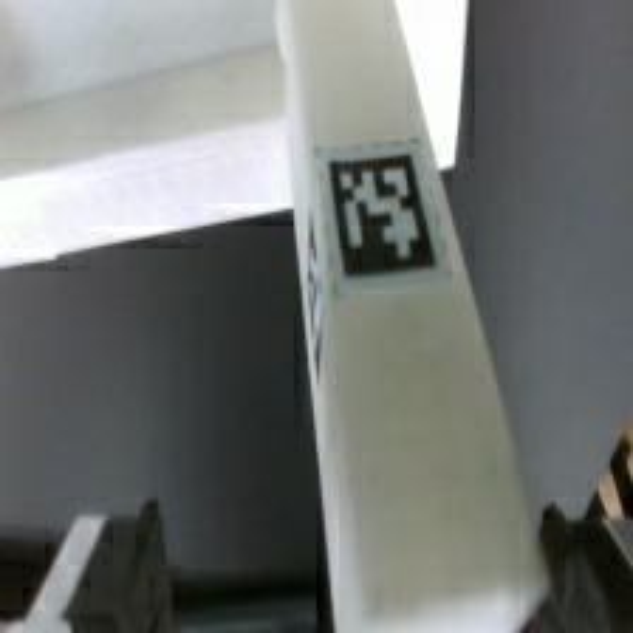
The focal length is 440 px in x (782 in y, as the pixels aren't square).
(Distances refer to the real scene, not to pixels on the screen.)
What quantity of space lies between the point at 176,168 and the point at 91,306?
118 millimetres

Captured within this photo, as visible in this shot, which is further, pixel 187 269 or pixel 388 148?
pixel 187 269

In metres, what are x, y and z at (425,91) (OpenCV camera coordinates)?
(0.038, -0.046, 0.165)

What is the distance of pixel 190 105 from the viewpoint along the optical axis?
176 millimetres

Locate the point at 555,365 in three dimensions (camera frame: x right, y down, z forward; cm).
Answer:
(15.8, 2.1, 30.2)

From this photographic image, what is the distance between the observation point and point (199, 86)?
0.589 feet

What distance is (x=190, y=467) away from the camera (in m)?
0.352

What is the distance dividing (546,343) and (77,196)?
27.0 cm

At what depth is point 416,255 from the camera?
94mm

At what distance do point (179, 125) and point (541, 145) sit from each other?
0.166 meters

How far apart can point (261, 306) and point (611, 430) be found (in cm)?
27.8

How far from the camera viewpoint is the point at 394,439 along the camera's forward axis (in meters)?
0.078

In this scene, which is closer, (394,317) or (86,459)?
(394,317)

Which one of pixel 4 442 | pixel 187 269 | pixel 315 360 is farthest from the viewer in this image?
pixel 4 442

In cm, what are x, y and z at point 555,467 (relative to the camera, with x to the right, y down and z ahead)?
(19.3, 7.3, 37.0)

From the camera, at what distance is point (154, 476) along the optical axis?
1.172 feet

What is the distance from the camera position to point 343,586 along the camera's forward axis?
0.076 m

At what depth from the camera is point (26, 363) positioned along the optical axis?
0.285 meters

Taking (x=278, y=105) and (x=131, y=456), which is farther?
(x=131, y=456)

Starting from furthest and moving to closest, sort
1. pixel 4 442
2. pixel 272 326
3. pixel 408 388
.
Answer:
pixel 4 442
pixel 272 326
pixel 408 388

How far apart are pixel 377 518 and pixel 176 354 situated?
0.236 m

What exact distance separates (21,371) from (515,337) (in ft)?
1.044

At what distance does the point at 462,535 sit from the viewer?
0.236 feet
